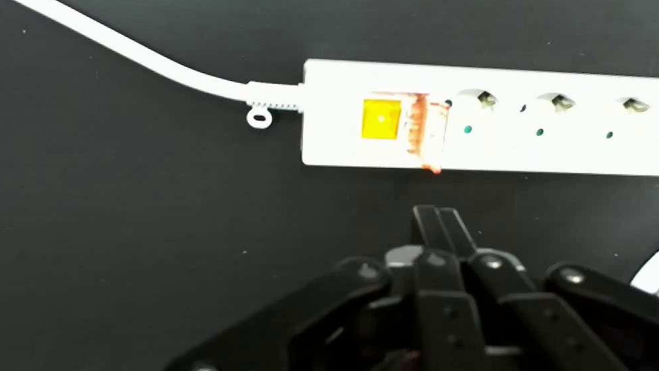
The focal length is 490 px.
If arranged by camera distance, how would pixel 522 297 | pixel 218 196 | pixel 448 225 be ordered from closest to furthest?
1. pixel 522 297
2. pixel 448 225
3. pixel 218 196

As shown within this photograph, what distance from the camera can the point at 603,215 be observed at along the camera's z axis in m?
0.321

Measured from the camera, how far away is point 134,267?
0.313 m

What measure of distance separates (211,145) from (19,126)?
103 millimetres

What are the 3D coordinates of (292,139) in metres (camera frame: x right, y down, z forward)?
(-0.021, -0.027, 0.288)

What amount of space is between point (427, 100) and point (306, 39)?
0.074 meters

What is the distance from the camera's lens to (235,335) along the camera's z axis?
97 millimetres

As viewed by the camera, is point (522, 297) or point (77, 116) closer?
point (522, 297)

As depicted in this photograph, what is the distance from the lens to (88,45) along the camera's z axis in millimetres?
263

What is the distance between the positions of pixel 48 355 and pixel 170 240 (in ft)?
0.397

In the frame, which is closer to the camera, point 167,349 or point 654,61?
point 654,61

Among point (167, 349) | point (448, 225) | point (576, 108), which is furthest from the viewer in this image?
point (167, 349)

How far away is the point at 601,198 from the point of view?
31.6 cm

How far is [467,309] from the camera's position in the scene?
0.099 m

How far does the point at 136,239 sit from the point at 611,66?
30.3 cm

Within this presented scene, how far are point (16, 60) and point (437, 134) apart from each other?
0.223 metres

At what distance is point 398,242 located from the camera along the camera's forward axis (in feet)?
1.044

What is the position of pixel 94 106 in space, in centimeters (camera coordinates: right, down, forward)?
(-12.8, -4.3, 27.5)

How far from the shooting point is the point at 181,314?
32.9cm

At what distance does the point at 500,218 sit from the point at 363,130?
0.124 metres

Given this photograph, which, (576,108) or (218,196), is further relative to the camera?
(218,196)

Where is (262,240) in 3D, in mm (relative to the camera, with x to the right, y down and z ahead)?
(-42, 34, 311)

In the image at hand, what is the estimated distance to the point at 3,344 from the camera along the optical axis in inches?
12.94
